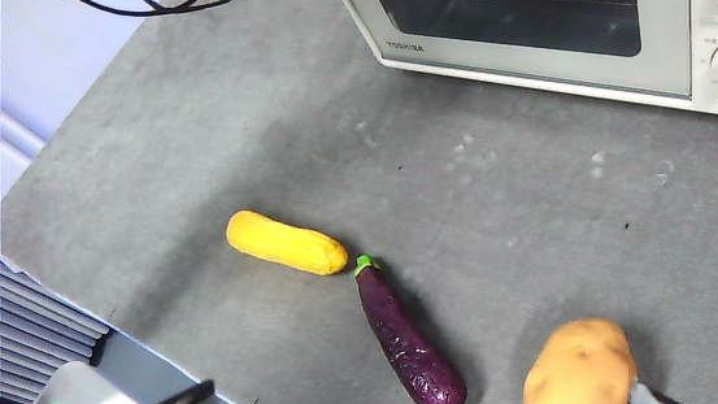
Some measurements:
Q1. To avoid crossing, the arm entering from the image's right edge should take which object, the potato or the purple aubergine? Format: JSON
A1. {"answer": "the potato"}

Q2. Seen through the front of a slide of this image, which side holds the potato, left or right? Format: JSON
A2. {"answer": "right"}

Q3. To move the view from the purple aubergine over to the yellow corn, should the frame pan left or right? Format: JSON
A3. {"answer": "left"}

Q4. If you scatter-plot the objects' pixel coordinates on matplotlib's default y-up axes without inverting them, which of the potato or the yellow corn is plotted higher? Format: JSON
A4. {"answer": "the potato"}

Q5. Compared with the potato, does the yellow corn need the focus ring turned more toward infinity? Format: JSON
A5. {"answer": "yes"}

Q6. If the gripper traveled in a straight line from the camera to each object, which trip would be shorter, the yellow corn or the potato? Format: JSON
A6. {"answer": "the potato"}

